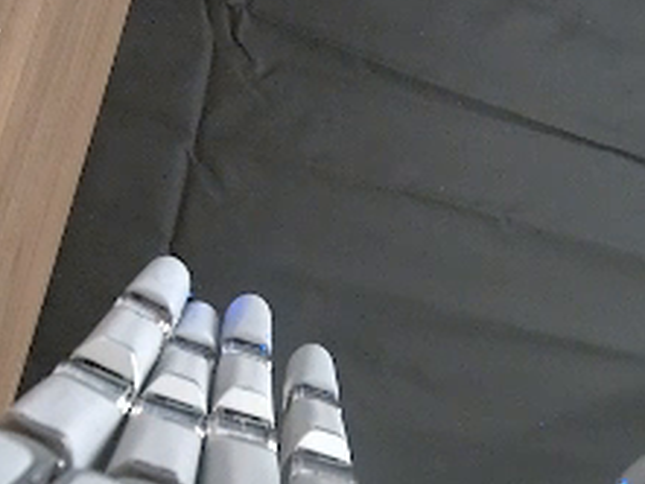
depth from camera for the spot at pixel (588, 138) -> 63.0 cm
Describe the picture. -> Silvery robotic fingers reach over a dark, creased cloth with a brown wood-like surface along the left edge.
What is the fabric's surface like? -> Creased and wrinkled
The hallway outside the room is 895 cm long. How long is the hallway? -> The hallway is 895 cm long.
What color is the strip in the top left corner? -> Light brown
